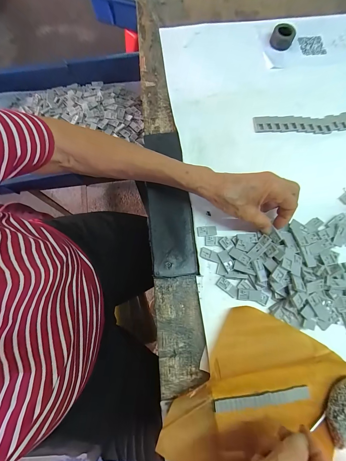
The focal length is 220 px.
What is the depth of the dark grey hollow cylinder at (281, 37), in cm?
38.6
